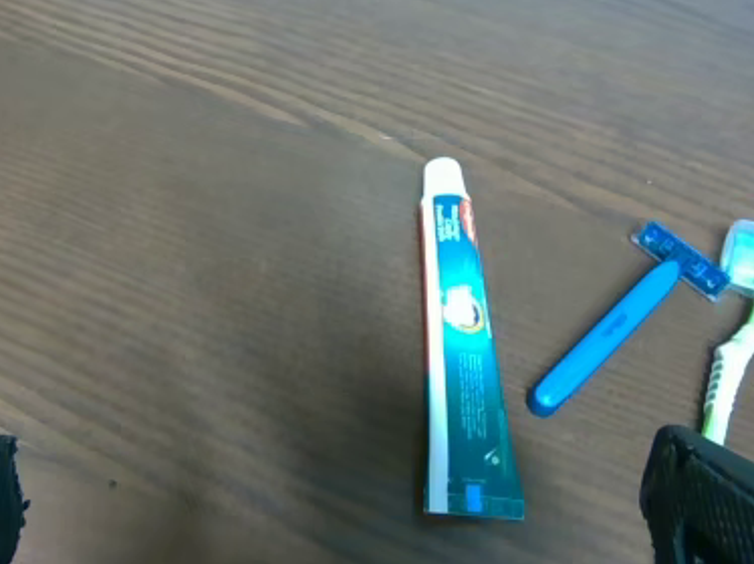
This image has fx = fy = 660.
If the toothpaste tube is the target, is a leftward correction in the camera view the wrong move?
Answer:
yes
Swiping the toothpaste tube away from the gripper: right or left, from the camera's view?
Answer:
right
